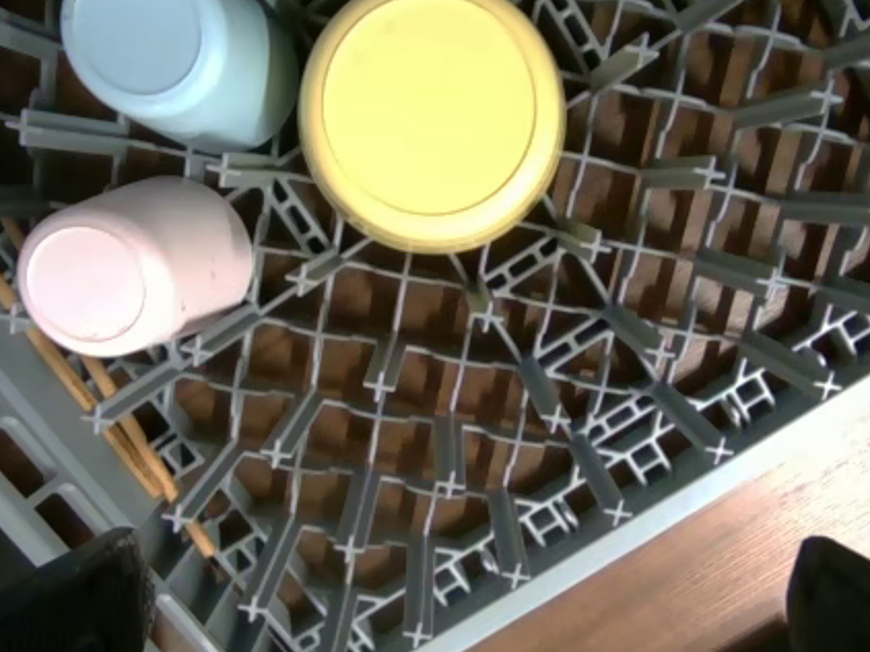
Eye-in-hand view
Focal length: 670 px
Vertical direction in the photo, the pink cup at (132, 263) to the rack at (640, 428): down.
To reach the rack at (640, 428), the blue cup at (176, 46) would have to move horizontally in the image, toward the right.
Pushing the rack at (640, 428) to the yellow bowl at (429, 106) moves it, in depth from the camera, closer
The position of the blue cup at (176, 46), relative to the yellow bowl at (429, 106) in the camera's left/right, up/down and forward/back directions, is 3.4 inches to the left, 0.6 inches up and 0.9 inches back.
For horizontal centring in the image, the pink cup at (132, 263) has to move to the right.
the rack at (640, 428) is the destination; in depth from the camera, the pink cup at (132, 263) goes farther
